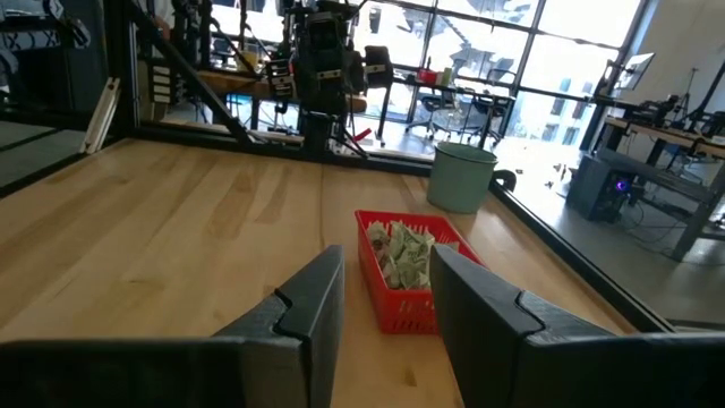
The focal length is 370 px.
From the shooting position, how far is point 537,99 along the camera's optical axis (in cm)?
431.6

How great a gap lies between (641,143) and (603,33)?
148.0cm

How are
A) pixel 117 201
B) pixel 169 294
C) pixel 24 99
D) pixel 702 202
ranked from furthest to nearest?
pixel 702 202 > pixel 24 99 > pixel 117 201 > pixel 169 294

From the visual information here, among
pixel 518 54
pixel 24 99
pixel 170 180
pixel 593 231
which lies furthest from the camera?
pixel 518 54

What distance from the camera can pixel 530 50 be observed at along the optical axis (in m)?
4.169

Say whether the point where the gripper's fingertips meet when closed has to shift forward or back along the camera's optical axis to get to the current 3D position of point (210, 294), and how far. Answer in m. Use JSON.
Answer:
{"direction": "forward", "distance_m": 0.230}

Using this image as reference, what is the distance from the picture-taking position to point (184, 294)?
0.333m

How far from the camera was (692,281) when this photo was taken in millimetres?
2483

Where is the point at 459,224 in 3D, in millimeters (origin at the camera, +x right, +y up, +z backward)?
(156, -37, -583)

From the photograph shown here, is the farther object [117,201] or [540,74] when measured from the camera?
[540,74]

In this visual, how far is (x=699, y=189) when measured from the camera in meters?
2.681

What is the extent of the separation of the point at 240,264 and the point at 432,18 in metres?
4.308

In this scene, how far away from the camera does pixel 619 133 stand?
3.478m

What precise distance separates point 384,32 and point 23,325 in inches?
170.14

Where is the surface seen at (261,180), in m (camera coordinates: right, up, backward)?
(-0.163, 0.034, -0.610)

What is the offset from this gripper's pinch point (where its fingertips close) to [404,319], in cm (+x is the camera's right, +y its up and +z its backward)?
(2.8, -8.3, -21.0)

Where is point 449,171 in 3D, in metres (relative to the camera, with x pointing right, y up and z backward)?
(0.146, 0.049, -0.607)

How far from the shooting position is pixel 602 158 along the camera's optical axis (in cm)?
331.7

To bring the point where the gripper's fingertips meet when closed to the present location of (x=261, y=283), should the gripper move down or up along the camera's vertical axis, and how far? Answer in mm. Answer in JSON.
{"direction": "down", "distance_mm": 63}

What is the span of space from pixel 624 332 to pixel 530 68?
4.525 m

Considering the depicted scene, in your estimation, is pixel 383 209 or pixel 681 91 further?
pixel 681 91

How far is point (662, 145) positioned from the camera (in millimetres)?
3403

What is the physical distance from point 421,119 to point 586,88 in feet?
6.475

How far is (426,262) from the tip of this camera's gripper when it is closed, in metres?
0.262

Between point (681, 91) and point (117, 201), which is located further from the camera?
point (681, 91)

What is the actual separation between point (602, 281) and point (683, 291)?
261.0 centimetres

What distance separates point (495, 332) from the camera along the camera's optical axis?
0.066 metres
